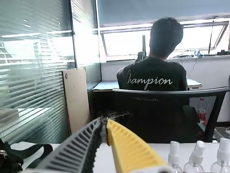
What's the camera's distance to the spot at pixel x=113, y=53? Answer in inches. 78.9 in.
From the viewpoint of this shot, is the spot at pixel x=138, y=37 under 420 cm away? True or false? True.
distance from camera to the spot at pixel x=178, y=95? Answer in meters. 0.642 m.
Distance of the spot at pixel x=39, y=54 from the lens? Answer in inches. 29.6 in.
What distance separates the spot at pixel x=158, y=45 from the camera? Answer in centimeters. 86.1 cm.
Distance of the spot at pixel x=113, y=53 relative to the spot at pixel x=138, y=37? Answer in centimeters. 34.5 cm.
